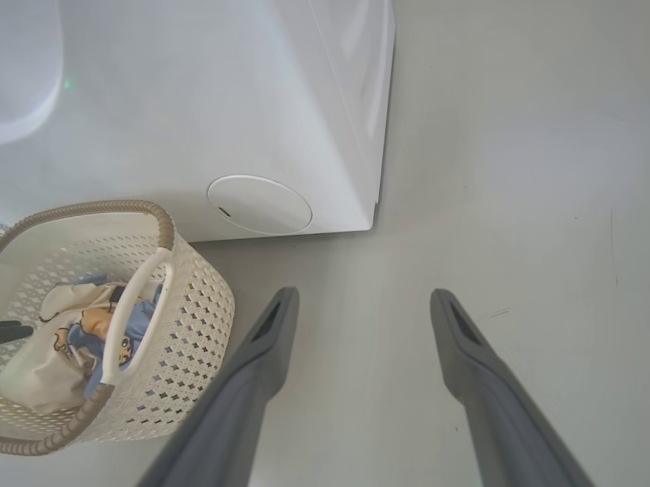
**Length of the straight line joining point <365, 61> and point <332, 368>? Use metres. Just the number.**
0.313

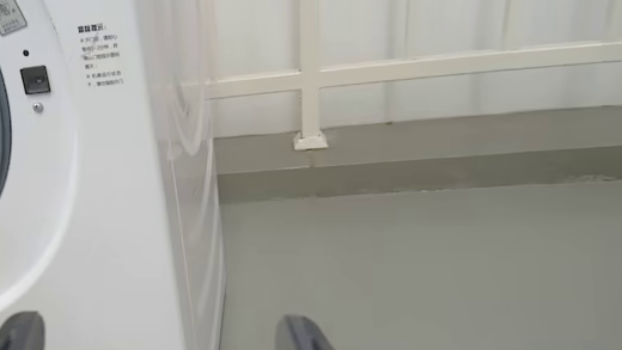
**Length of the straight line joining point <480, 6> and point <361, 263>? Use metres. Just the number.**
0.595

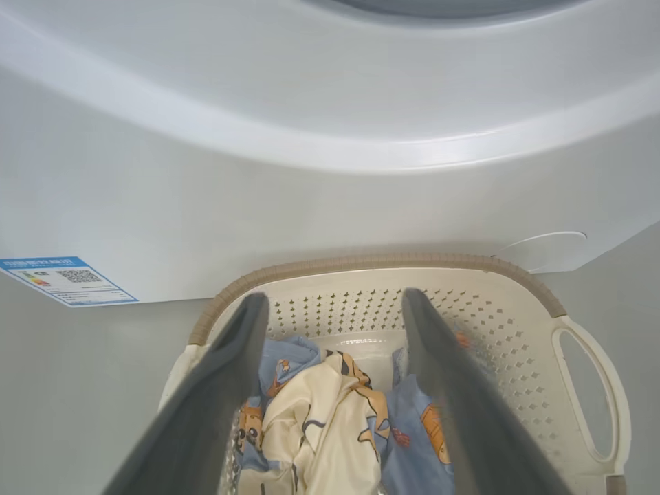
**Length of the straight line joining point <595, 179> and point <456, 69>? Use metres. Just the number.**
0.150

